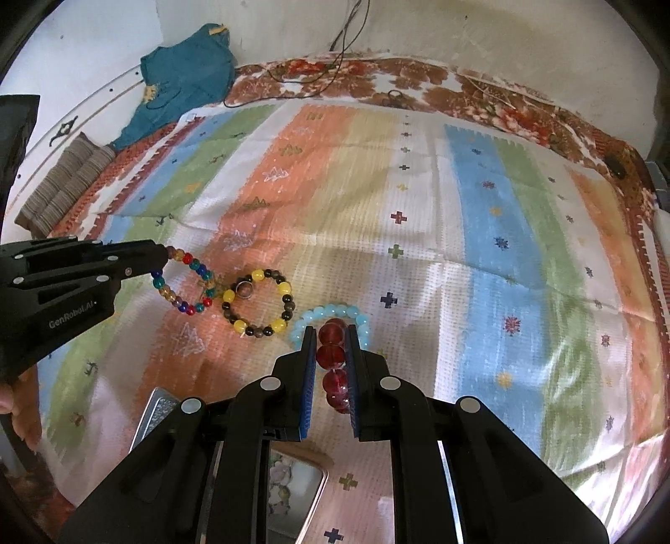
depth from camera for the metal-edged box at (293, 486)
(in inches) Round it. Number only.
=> 6
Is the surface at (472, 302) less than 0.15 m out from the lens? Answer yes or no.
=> no
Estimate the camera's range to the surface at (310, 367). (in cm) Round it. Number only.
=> 9
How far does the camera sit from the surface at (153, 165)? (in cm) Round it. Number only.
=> 45
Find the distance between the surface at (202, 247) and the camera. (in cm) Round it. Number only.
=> 30
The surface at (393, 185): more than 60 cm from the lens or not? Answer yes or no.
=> no
